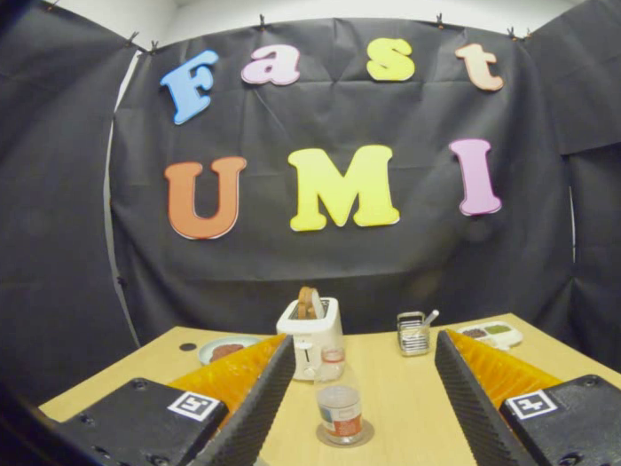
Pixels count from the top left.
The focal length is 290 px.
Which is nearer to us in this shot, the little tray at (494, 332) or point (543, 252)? The little tray at (494, 332), I think.
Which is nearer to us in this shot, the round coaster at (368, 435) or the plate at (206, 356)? The round coaster, I think.
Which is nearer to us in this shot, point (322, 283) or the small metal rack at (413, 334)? The small metal rack at (413, 334), I think.
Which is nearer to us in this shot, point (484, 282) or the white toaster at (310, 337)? The white toaster at (310, 337), I think.
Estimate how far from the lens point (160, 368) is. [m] Roughly 0.597 meters.
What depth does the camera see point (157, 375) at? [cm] The camera is 56.0 centimeters from point (157, 375).
